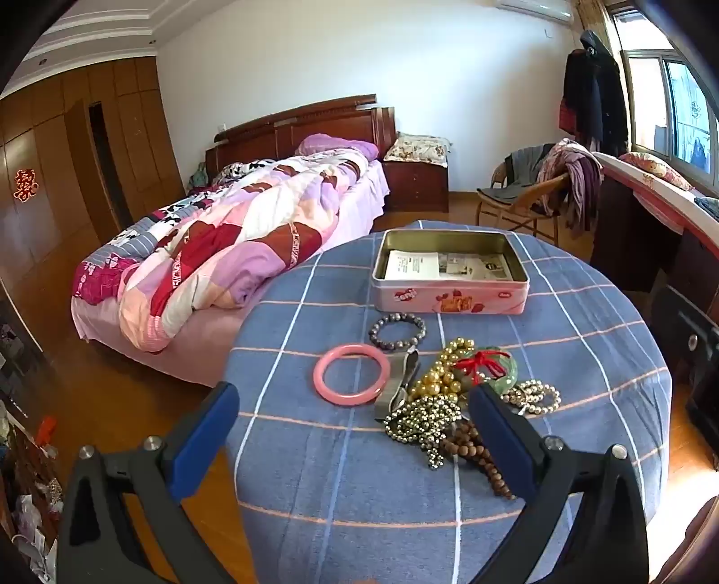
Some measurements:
Q1. i need the depth for the spot at pixel (190, 134)
Use a full sentence.
A1. In this image, the depth of the spot at pixel (190, 134) is roughly 241 cm.

Q2. Looking at this photo, what's the depth of the spot at pixel (513, 330)? Use a full sentence.
A2. The estimated depth of the spot at pixel (513, 330) from the camera is 28 cm.

Q3. Which would the camera see as farther away: the spot at pixel (431, 289) or the spot at pixel (270, 153)? Use a full sentence.
A3. Comparing the spot at pixel (431, 289) with the spot at pixel (270, 153), the object at greater depth is the spot at pixel (270, 153).

Q4. Please estimate how far the spot at pixel (513, 330) lies from the spot at pixel (190, 134). Use a full sentence.
A4. The segment joining the spot at pixel (513, 330) and the spot at pixel (190, 134) has a length of 366 cm.

Q5. distance camera the spot at pixel (490, 306)
Use a full sentence.
A5. The z-distance from the camera to the spot at pixel (490, 306) is 30 cm.

Q6. Given the spot at pixel (467, 234) and the spot at pixel (235, 461), return the one farther from the camera. Use a full sentence.
A6. Of the spot at pixel (467, 234) and the spot at pixel (235, 461), the one with the larger depth is the spot at pixel (467, 234).

